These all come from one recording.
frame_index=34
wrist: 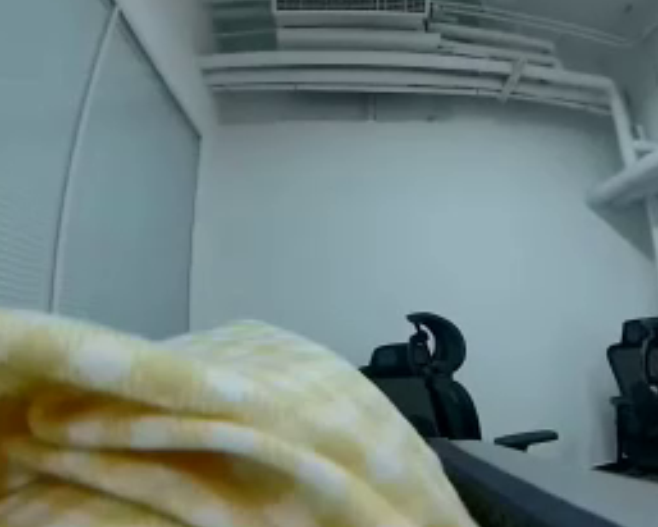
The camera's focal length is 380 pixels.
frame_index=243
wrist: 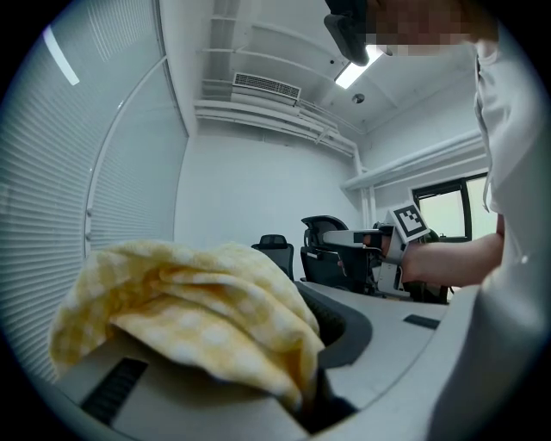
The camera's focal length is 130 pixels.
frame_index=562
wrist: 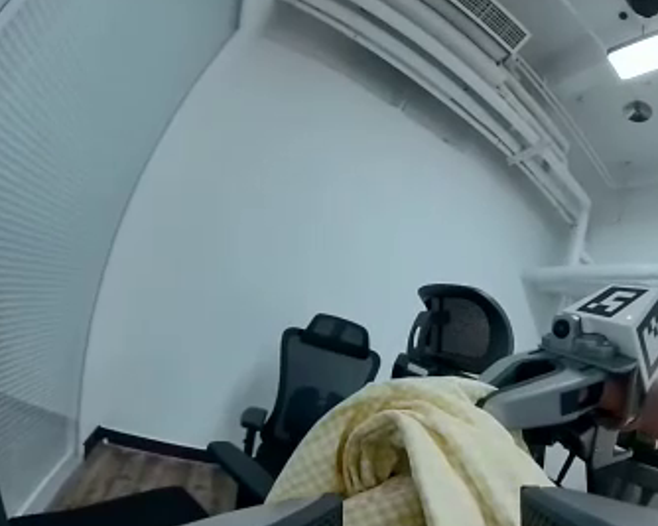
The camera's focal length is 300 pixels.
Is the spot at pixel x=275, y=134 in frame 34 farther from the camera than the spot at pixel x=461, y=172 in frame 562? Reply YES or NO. YES
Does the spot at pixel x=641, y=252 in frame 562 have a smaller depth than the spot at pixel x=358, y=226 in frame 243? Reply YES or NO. YES
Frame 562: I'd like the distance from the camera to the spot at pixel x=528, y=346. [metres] 2.28 m
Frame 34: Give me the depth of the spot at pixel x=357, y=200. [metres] 2.54 m
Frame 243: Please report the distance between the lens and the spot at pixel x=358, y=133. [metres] 2.12 m
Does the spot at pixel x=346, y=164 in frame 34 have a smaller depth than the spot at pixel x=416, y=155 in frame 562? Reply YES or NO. NO
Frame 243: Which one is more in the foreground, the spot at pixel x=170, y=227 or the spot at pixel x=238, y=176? the spot at pixel x=170, y=227
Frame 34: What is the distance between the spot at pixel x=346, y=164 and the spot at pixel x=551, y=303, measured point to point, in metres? 1.70 m
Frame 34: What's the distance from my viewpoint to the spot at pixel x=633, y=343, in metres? 1.85 m
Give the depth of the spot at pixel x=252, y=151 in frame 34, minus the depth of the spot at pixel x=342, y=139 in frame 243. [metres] 0.63 m
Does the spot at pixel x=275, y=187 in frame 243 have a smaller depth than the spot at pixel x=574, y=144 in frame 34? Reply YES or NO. YES
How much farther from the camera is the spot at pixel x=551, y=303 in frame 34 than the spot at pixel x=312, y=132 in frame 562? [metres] 0.35 m
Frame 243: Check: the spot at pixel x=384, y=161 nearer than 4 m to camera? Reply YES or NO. YES
